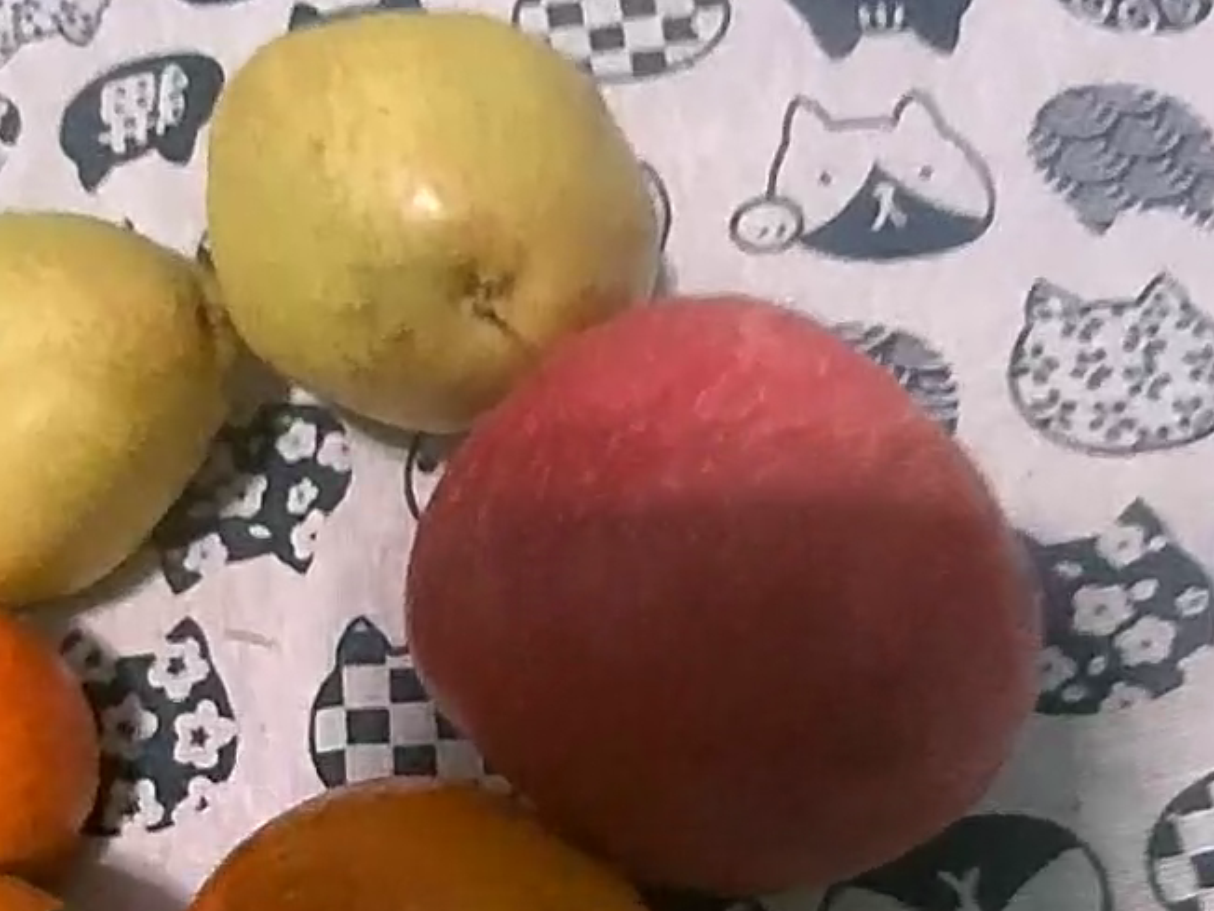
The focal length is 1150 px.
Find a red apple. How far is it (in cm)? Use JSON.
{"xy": [717, 593], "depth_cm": 10.8}
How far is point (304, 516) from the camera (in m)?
0.191
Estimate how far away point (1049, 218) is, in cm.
19.1
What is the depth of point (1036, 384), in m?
0.182
